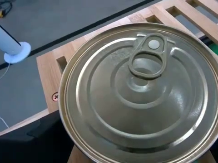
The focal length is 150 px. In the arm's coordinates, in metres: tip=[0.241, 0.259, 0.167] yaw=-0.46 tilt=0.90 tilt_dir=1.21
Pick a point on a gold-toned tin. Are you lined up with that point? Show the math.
Gold-toned tin: at (143, 91)
Where the gripper would land if it went straight down: (140, 108)
Offset right in the image ≈ 0.004 m
Offset up in the image ≈ -0.003 m
Image right, in the arm's axes = (cos(yaw), sin(yaw)) = (cos(-0.46), sin(-0.46)) = (0.896, -0.444)
Image up, in the arm's axes = (-sin(yaw), cos(yaw)) = (0.444, 0.896)
Move = offset right × image right + offset up × image up = 0.004 × (0.896, -0.444) + (-0.003) × (0.444, 0.896) = (0.002, -0.004) m
Goal = tip + move = (0.241, 0.259) + (0.002, -0.004) = (0.243, 0.255) m
Length of the move = √(0.002² + (-0.004)²) = 0.004 m
Lined up (within 0.02 m)? 0.004 < 0.02, so yes
